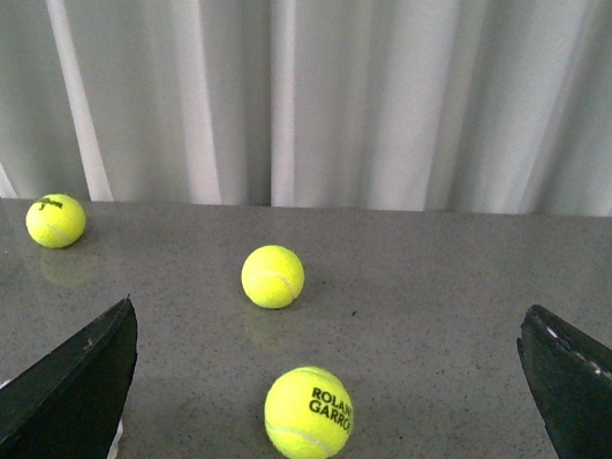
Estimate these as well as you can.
left shift needed to align gripper with the ball at column 273, row 276? Format: JSON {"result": true}
In gripper-forward terms, how far away is the ball at column 273, row 276 from the tips, in centimetres? Format: JSON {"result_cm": 30.0}
